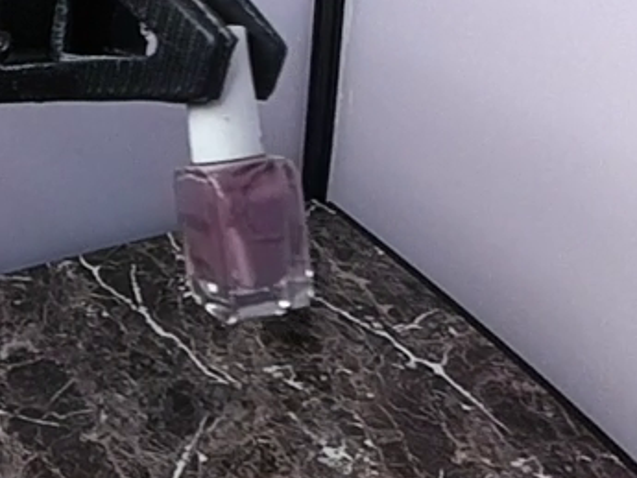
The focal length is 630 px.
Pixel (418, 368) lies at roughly 24.7 inches from the camera.
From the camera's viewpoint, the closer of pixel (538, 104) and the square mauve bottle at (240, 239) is the square mauve bottle at (240, 239).
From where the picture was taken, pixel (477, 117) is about 26.9 inches away.
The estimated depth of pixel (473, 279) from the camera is 28.9 inches.
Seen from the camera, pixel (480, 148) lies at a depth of 27.0 inches.
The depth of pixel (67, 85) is 5.5 inches.
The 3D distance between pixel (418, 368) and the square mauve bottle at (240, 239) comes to 20.6 inches.
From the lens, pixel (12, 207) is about 28.2 inches away.
